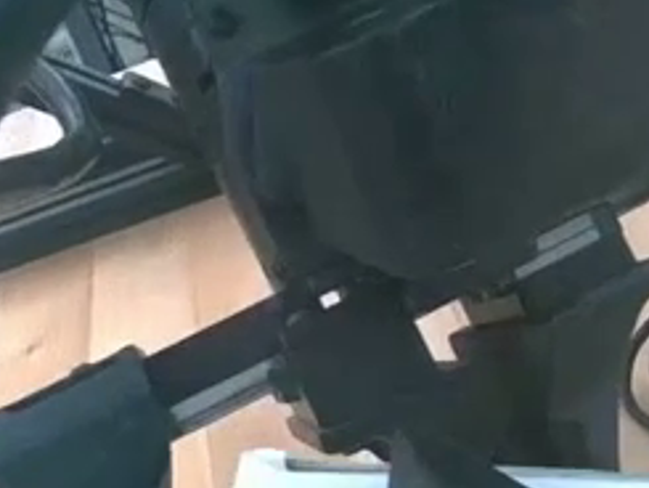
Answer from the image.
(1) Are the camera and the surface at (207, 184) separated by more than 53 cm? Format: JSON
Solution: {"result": false}
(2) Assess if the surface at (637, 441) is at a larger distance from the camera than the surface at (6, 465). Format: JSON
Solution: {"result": true}
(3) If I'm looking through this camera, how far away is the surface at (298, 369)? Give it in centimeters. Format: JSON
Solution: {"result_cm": 13.6}
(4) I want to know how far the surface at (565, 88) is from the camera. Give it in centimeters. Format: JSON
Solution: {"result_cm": 10.9}
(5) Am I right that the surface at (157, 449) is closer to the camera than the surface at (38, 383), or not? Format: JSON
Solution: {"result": true}
